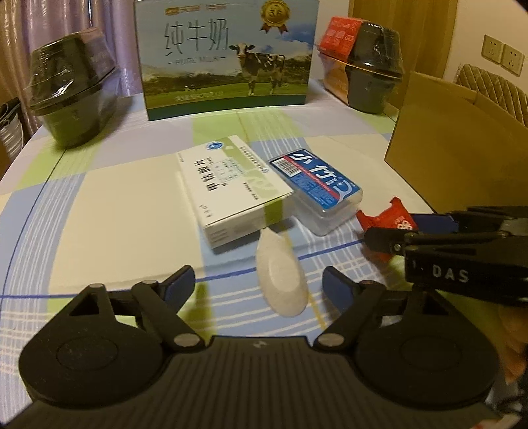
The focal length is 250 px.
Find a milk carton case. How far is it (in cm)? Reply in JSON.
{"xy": [208, 57], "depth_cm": 29.8}
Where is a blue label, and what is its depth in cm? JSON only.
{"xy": [317, 179], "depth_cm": 20.4}
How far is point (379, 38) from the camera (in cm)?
30.3
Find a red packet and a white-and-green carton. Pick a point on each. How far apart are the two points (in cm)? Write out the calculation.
Red packet: pixel (396, 218), depth: about 17.6 cm
White-and-green carton: pixel (237, 197), depth: about 18.1 cm
Gap across the image: about 12.7 cm
Depth gap = 18.1 - 17.6 = 0.5 cm
Straight-line distance = sqrt(gap across the image^2 + depth gap^2) = sqrt(12.7^2 + 0.5^2) = 12.7 cm
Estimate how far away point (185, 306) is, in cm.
15.5
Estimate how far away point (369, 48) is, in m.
0.319
